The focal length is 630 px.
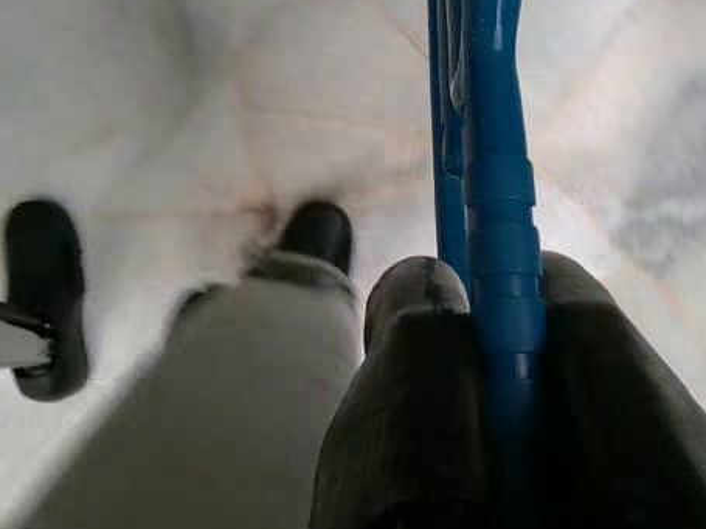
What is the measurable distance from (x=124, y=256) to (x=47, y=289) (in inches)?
2.82

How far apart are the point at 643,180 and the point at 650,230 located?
1.96 inches

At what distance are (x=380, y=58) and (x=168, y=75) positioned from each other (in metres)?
0.19

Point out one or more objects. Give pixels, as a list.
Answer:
- blue hanger (486, 86)

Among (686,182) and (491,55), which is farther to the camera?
(686,182)

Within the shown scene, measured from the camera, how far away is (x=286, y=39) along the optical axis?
22.19 inches

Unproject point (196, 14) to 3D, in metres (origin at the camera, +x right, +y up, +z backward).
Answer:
(-0.139, 0.222, -0.560)

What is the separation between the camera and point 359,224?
59.7 centimetres

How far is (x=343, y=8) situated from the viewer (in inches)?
21.97

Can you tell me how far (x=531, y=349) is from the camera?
68 mm

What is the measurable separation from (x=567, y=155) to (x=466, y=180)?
547 millimetres

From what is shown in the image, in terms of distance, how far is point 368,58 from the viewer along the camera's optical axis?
566 millimetres

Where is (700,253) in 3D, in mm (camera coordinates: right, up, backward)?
(345, 11, -604)

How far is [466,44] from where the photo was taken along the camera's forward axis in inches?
3.34

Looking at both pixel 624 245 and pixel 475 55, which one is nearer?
pixel 475 55

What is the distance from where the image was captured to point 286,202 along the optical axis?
1.945ft

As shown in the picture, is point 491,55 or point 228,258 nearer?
point 491,55

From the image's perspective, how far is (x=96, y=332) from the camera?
0.62 meters
